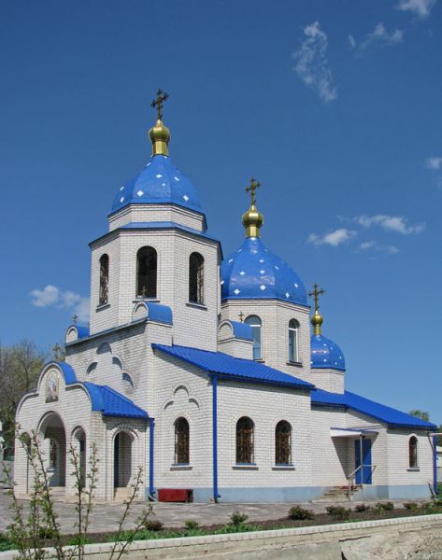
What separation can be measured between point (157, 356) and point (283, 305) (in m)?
6.17

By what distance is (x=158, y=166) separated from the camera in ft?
71.4

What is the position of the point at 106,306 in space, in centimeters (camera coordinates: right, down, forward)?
(-326, 76, 2016)

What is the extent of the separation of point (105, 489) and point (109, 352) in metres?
4.25

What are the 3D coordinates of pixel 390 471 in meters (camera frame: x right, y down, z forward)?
(5.22, 5.92, 21.72)

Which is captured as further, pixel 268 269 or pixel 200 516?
pixel 268 269

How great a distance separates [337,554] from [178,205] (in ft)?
41.9

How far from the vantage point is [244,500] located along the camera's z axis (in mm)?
17047

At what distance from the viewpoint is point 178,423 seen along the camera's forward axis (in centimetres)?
1792

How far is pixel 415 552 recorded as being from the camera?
37.0ft

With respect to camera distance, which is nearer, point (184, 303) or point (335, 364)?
point (184, 303)

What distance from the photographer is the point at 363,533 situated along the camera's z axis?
34.5 feet

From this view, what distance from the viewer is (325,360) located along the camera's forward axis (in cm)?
2592

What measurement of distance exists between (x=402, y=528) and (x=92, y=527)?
4889 millimetres

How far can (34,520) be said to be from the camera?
545cm

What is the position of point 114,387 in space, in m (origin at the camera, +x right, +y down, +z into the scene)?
(-2.94, 2.98, 19.42)

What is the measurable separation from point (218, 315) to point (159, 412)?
13.6 ft

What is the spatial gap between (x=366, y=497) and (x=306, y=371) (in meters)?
4.56

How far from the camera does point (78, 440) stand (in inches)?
706

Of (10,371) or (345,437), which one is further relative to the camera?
(10,371)

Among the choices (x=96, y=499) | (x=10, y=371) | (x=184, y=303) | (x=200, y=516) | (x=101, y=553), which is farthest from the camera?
(x=10, y=371)

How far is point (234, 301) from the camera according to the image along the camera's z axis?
23.4 meters

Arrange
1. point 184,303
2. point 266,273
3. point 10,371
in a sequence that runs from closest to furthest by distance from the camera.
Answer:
1. point 184,303
2. point 266,273
3. point 10,371
